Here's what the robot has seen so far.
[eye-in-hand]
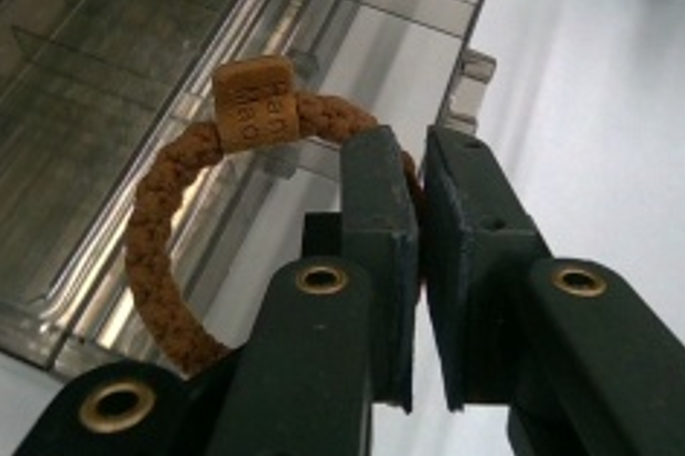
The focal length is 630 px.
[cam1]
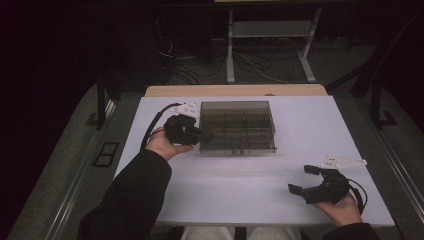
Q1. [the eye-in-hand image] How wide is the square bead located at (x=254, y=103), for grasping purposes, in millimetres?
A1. 12 millimeters

